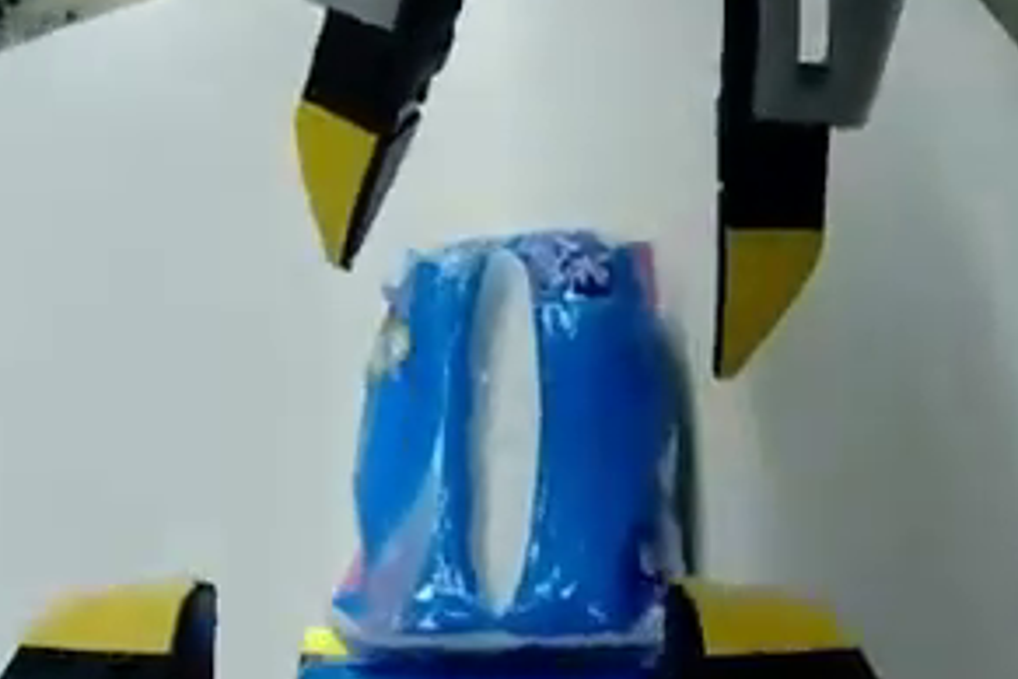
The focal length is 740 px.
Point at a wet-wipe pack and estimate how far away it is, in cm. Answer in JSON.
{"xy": [515, 442], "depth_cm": 18.3}
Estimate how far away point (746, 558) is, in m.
0.202
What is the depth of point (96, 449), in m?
0.292
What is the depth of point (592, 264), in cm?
21.6
